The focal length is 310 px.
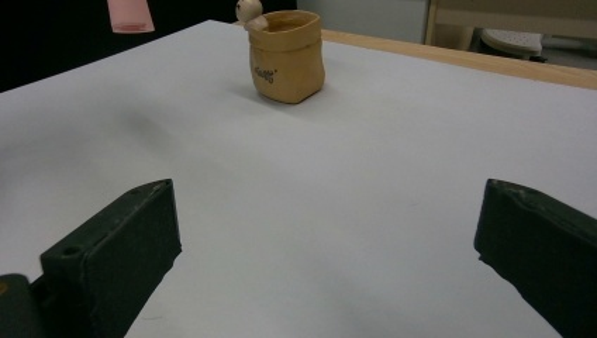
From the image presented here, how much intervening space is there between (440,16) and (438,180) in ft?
4.505

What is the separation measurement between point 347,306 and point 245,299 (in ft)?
0.185

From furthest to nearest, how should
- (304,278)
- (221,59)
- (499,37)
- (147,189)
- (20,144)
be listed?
(499,37) > (221,59) > (20,144) > (304,278) > (147,189)

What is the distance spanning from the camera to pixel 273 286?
176 mm

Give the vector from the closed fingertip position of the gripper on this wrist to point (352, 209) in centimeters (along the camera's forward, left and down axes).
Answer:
(10.0, -2.9, 1.9)

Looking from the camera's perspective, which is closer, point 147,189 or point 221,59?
point 147,189

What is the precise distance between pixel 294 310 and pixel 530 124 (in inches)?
9.77

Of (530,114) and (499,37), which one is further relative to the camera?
(499,37)

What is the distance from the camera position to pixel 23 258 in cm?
21.3

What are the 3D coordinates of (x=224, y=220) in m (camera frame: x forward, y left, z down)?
(0.218, 0.052, 0.036)

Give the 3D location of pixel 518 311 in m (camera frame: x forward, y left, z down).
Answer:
(0.149, -0.109, 0.070)

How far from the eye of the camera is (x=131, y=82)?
44.0 centimetres

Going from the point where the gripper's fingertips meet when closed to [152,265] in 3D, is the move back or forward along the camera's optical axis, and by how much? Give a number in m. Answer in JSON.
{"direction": "back", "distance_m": 0.036}

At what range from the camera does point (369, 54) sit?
0.413 meters

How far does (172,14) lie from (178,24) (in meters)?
0.034

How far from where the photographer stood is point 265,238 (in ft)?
0.661

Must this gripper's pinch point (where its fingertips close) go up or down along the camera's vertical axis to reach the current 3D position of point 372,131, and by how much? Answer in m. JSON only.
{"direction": "up", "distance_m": 0.043}

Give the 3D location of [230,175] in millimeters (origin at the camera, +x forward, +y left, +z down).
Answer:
(255, 56, 5)

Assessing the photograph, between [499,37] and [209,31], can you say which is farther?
[499,37]

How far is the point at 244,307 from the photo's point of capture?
0.168m

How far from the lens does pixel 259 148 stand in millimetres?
279

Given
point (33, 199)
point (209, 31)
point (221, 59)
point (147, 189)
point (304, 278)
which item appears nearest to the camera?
point (147, 189)

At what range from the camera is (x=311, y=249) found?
7.52 inches

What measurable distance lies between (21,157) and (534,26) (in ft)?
4.952

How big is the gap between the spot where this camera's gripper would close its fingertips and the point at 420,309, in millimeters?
94

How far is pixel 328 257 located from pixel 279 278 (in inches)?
1.26

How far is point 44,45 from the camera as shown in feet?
2.712
